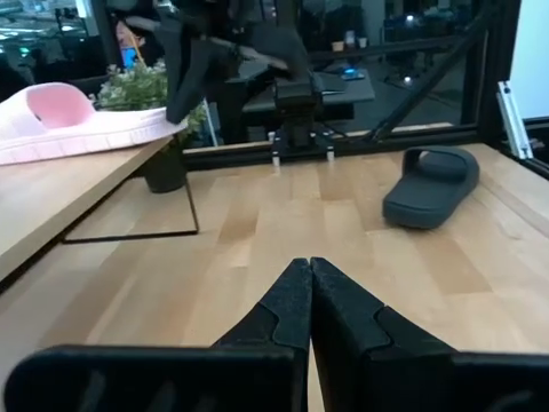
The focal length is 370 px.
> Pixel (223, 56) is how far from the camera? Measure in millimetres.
334 millimetres
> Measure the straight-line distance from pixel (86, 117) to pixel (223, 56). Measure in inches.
8.3 inches
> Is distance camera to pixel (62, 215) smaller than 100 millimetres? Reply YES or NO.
NO
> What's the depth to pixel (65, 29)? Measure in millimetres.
2827 millimetres
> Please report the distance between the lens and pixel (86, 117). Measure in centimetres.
44.3 centimetres
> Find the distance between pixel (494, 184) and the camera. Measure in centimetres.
54.9 centimetres
